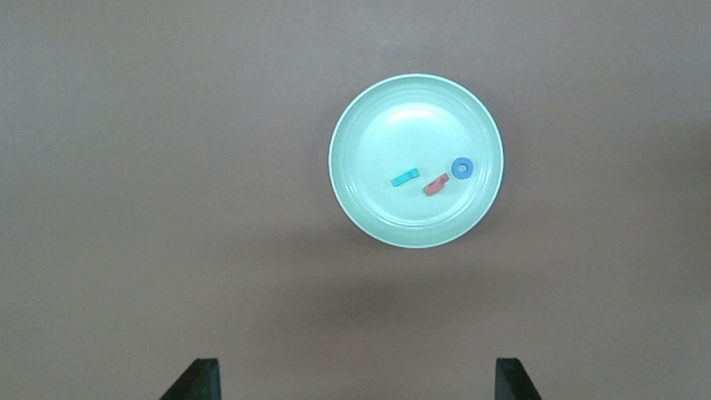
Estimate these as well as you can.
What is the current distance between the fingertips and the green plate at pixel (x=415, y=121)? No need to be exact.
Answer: 41 cm
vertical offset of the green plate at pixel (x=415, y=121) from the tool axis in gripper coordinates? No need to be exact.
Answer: 11 cm up
